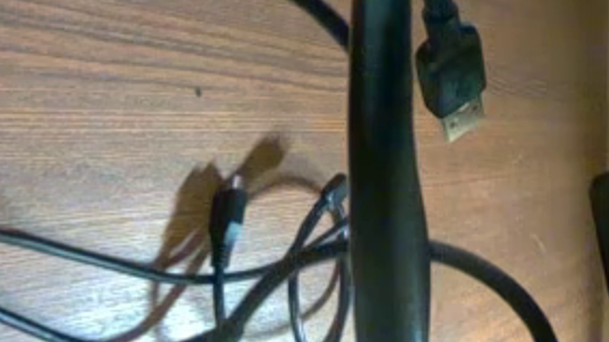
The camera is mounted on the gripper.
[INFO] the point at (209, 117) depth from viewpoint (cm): 40.0
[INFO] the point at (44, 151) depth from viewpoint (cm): 33.4
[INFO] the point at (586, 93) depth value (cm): 82.1
